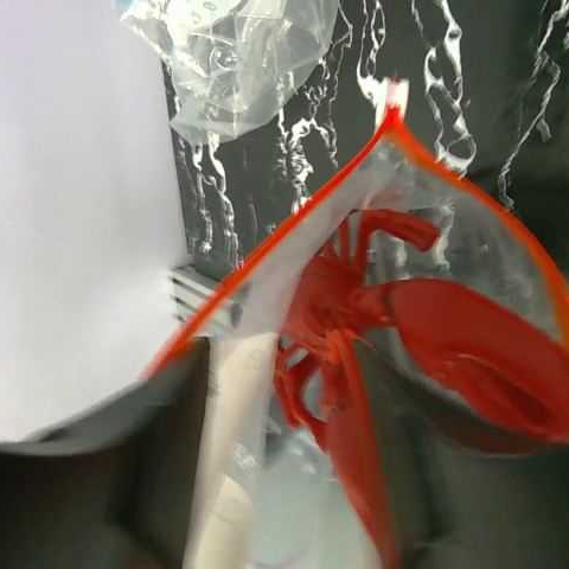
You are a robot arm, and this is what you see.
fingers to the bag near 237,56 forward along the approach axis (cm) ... 25.4
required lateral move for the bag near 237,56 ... left
